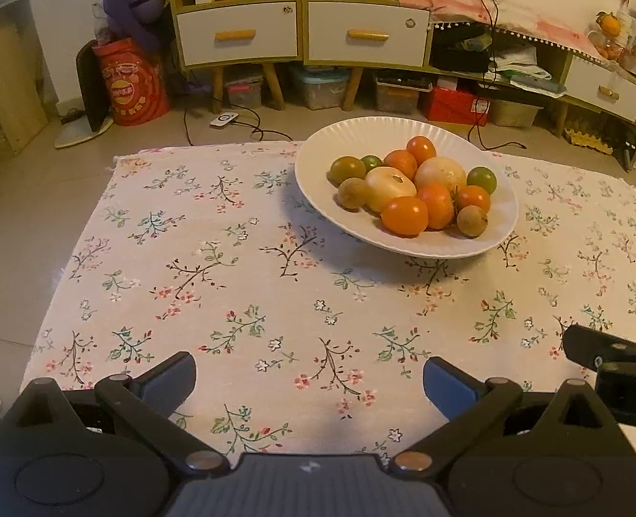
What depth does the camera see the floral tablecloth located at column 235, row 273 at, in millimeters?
282mm
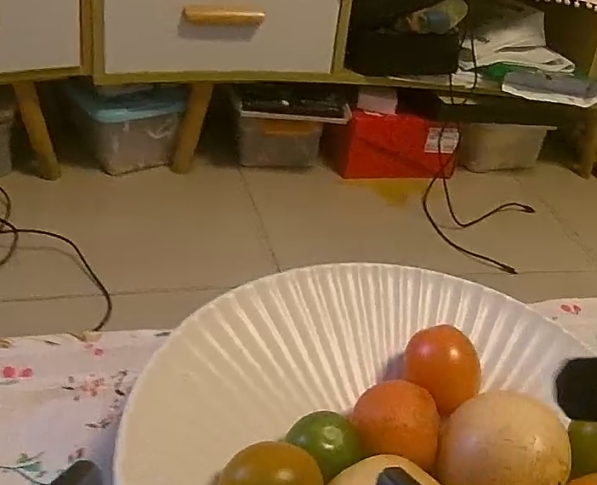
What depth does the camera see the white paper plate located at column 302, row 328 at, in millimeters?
256mm
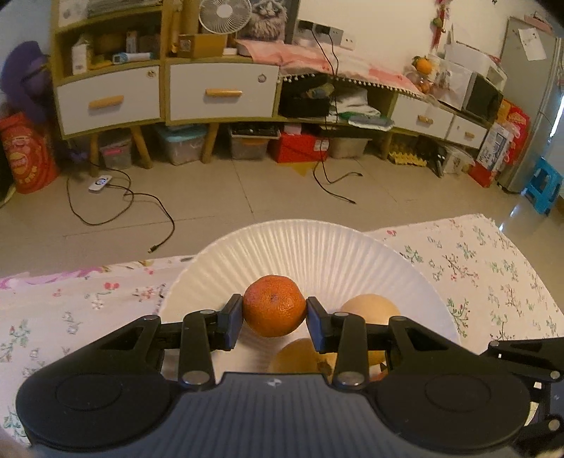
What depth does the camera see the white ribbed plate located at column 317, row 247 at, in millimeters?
214mm
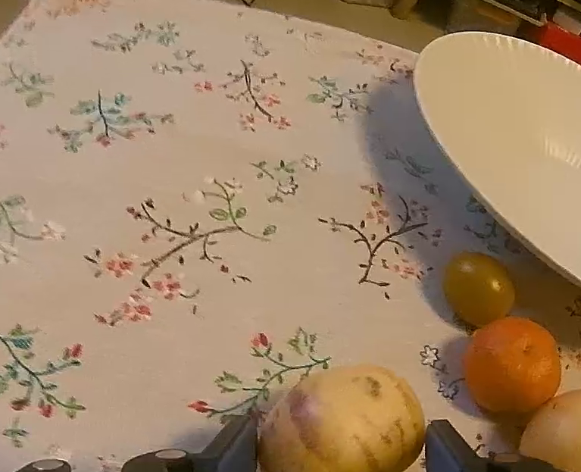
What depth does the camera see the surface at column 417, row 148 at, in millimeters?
291mm
